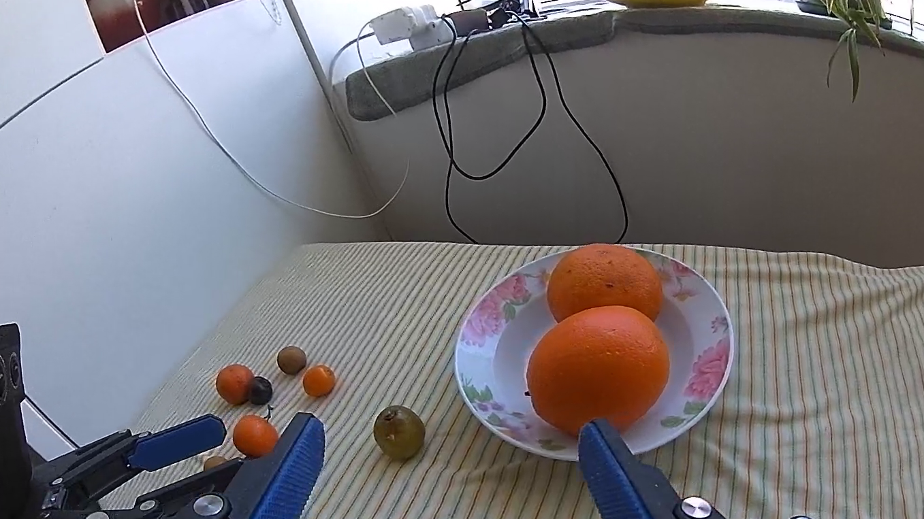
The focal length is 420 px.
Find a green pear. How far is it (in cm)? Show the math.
Pixel: (399, 432)
Edge pixels: (381, 451), (418, 415)
Apparent span = sqrt((418 - 381)^2 + (451 - 415)^2) = 52 px
Physical span: about 3.2 cm
Depth = focal length * physical span / apparent span = 420 * 3.2 / 52 = 25.8 cm
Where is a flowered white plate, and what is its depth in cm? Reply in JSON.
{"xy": [480, 360], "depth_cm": 26.8}
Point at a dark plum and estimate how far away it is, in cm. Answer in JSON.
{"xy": [261, 390], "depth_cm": 34.0}
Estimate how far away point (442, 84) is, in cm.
48.6
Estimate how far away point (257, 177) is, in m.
0.527
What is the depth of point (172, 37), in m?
0.368
